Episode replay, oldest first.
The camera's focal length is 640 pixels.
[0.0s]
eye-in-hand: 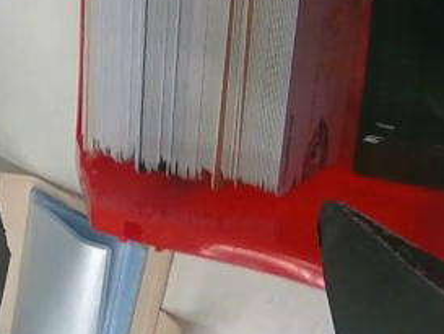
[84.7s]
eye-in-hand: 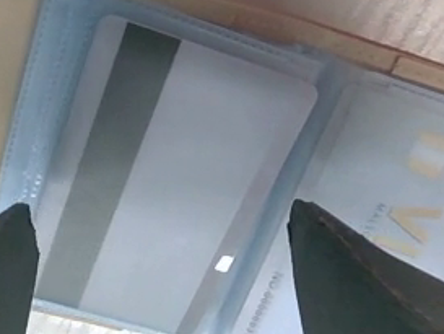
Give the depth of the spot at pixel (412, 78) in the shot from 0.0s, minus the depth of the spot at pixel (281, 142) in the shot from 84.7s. 73 mm
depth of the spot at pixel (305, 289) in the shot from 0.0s 289 mm
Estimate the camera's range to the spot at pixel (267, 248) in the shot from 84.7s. 179 mm
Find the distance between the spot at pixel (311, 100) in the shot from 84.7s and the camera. 160 mm
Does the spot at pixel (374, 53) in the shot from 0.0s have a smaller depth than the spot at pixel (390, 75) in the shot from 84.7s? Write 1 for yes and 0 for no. 0
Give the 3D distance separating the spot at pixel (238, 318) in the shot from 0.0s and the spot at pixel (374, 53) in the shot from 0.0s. 141 mm
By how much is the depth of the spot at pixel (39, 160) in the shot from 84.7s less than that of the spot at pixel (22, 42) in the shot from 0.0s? 149 mm
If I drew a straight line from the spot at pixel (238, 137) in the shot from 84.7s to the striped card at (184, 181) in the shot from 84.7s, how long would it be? 18 mm
